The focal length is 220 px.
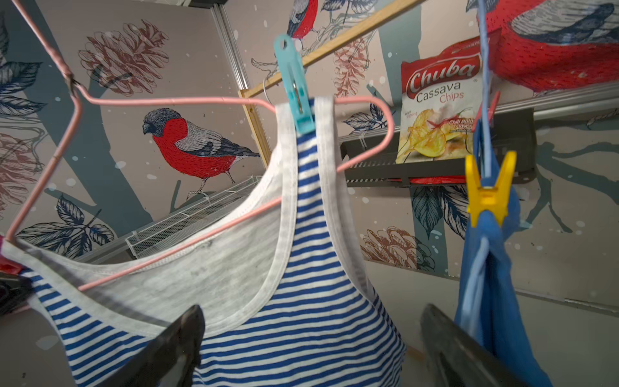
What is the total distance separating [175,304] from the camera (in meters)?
0.204

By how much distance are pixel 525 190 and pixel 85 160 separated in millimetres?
1071

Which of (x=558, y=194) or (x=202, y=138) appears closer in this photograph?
(x=558, y=194)

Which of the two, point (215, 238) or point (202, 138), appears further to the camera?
point (202, 138)

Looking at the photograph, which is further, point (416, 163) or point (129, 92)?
point (129, 92)

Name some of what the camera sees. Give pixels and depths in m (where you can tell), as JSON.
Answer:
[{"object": "yellow clothespin", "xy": [488, 192]}, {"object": "teal clothespin", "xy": [295, 86], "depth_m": 0.153}]

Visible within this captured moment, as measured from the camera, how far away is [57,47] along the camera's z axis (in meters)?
0.516

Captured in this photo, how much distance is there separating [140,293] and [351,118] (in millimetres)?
632

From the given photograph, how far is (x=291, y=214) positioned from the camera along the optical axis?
0.171m

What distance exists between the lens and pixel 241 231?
0.183 m

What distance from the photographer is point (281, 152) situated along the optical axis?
16.5cm

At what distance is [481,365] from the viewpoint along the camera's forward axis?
0.064 metres

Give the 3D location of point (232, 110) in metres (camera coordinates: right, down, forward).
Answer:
(-0.302, -0.293, 0.843)

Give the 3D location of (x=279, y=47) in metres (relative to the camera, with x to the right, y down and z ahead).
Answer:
(-0.021, -0.093, 0.150)

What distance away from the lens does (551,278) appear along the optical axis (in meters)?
0.516

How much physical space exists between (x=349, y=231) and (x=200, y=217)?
0.653 meters

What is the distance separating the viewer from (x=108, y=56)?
582 mm

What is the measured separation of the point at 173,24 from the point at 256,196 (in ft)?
2.692
